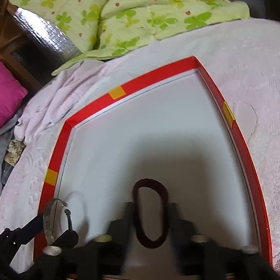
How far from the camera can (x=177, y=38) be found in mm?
389

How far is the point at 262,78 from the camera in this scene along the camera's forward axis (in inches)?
6.80

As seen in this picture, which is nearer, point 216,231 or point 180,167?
point 216,231

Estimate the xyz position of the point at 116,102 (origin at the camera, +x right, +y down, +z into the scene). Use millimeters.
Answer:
(-40, -64, 277)

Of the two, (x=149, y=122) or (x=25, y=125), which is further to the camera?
(x=25, y=125)

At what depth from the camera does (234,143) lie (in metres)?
0.133

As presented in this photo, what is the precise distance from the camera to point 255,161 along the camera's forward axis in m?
0.124

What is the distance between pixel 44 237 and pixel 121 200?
14.2cm

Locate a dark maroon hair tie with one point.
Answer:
(144,187)

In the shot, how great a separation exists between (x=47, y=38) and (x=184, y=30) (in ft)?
2.616

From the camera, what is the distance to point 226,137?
14.6 centimetres

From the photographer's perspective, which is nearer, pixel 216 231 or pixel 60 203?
pixel 216 231

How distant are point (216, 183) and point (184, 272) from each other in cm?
8.8

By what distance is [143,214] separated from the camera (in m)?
0.143

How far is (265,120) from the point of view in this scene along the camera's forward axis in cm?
14.0

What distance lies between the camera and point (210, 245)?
60 millimetres

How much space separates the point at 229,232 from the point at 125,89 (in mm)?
242

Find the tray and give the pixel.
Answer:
[241,140]

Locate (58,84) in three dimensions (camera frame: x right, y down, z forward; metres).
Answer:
(-0.259, -0.186, 0.466)
